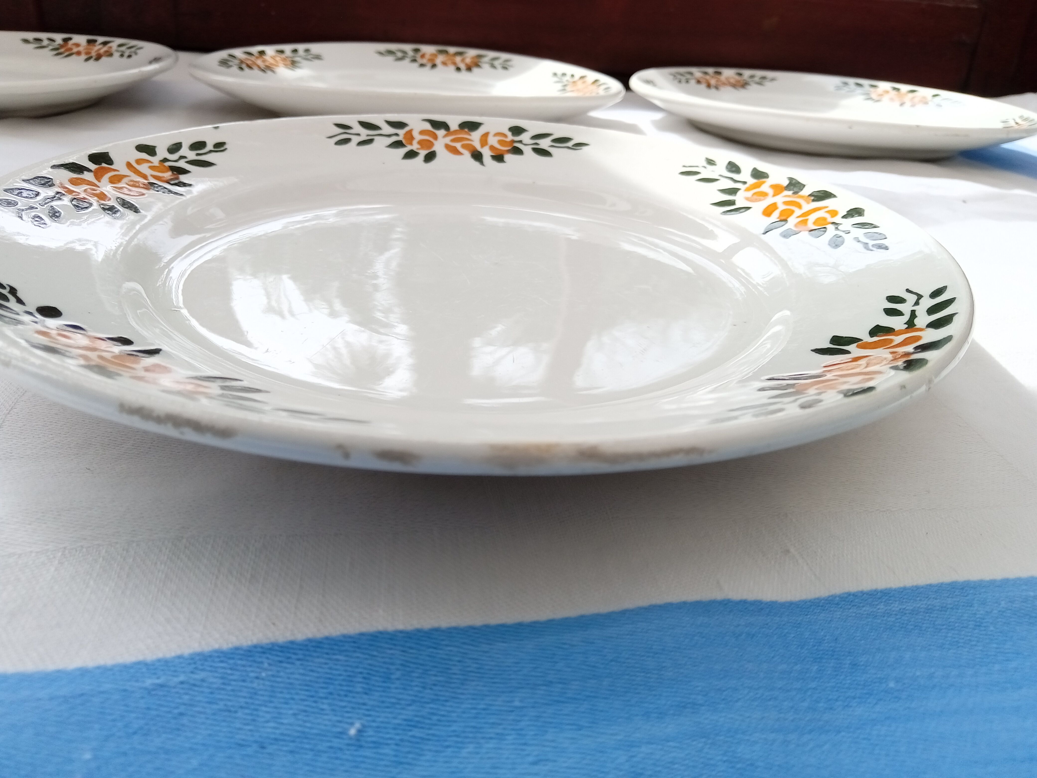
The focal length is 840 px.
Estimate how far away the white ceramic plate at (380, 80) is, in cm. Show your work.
Edges: (191, 74), (623, 85)
Actual size ≈ 24.9 cm
Size in the image = √((623 - 191)² + (85 - 74)²) = 432 px
Depth = focal length · actual size / size in the image = 840 · 24.9 / 432 = 48.4 cm
